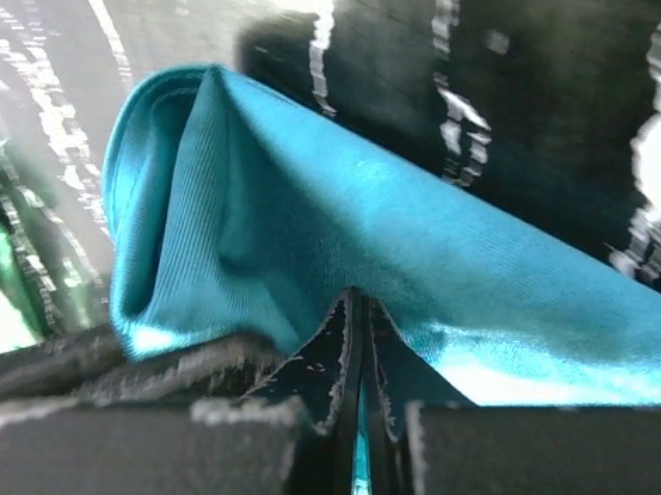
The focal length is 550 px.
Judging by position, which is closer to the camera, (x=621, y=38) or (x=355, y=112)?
(x=621, y=38)

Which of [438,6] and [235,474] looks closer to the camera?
[235,474]

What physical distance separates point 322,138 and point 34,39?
0.369ft

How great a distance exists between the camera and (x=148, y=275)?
110mm

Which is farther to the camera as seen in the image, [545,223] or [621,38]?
[545,223]

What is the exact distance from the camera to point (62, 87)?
179 mm

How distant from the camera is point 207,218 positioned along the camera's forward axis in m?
0.118

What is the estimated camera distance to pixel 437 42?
0.095 m

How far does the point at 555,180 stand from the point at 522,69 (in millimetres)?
21

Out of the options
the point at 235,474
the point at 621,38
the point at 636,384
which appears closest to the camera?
the point at 235,474

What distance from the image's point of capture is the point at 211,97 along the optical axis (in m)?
0.120

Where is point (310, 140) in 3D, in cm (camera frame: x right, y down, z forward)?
(-0.4, -2.3, 11.7)

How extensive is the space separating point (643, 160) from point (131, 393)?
91mm

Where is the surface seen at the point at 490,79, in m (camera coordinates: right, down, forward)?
(0.028, -0.029, 0.093)

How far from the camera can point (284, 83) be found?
0.400ft

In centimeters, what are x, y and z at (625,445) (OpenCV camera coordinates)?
(1.8, 1.2, 3.2)

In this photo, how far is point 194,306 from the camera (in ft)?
0.350

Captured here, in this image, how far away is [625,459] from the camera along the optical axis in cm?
3.1

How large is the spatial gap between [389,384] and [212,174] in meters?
0.061

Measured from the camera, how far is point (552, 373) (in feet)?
0.369

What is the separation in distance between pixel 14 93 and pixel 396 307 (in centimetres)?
16.3

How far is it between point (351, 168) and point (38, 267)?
0.258 meters

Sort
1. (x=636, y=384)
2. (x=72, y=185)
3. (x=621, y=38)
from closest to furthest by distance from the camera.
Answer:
(x=621, y=38)
(x=636, y=384)
(x=72, y=185)
